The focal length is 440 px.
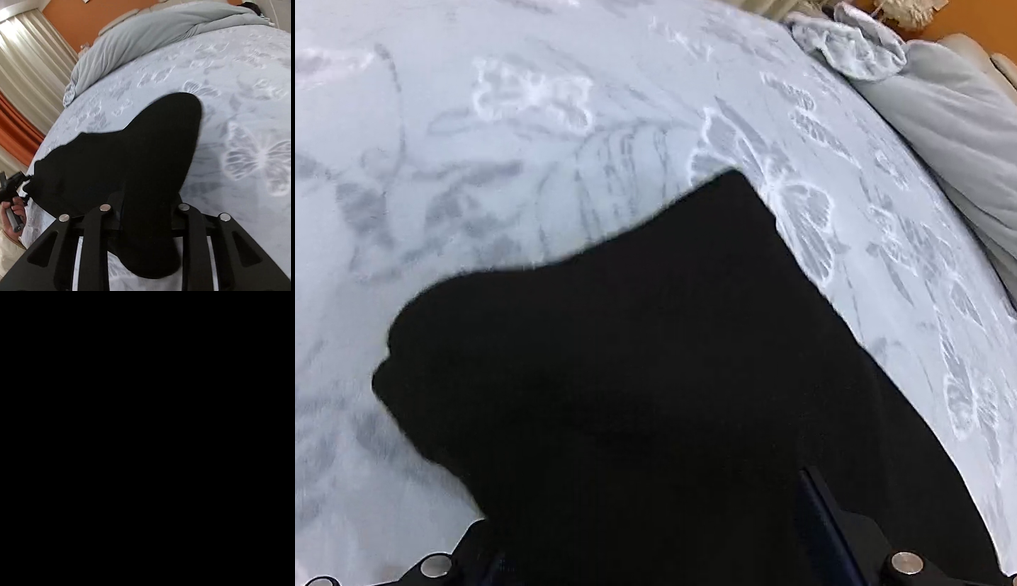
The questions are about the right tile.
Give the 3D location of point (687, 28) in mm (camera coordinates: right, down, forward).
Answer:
(26, -260, 371)

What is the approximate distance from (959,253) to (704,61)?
17.89 inches

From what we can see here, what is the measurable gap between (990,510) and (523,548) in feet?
1.170

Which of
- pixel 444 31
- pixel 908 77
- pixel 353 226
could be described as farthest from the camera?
pixel 908 77

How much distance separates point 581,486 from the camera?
10.5cm

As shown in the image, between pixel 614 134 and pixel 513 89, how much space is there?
57 mm

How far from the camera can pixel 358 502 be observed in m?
0.085

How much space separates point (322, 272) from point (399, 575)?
9.2 cm

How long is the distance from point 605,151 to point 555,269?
3.41 inches

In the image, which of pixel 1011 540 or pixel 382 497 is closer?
pixel 382 497

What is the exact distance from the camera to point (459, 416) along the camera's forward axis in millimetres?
101

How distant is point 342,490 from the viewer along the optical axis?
84 millimetres

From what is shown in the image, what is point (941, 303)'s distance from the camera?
1.183 feet

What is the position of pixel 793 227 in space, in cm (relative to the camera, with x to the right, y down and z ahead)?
(8.3, -4.2, 25.7)

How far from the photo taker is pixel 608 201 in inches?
7.27

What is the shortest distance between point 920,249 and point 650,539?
413 mm

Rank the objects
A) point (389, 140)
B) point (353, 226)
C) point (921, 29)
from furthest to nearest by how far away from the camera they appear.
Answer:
point (921, 29) > point (389, 140) > point (353, 226)

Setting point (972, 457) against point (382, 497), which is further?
point (972, 457)

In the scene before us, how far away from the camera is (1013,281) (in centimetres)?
62.9

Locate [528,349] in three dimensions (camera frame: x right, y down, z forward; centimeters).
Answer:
(-3.5, 1.5, 11.6)

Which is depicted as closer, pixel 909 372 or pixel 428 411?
pixel 428 411

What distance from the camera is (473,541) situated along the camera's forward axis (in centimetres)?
7.8

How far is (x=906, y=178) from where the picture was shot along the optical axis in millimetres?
524
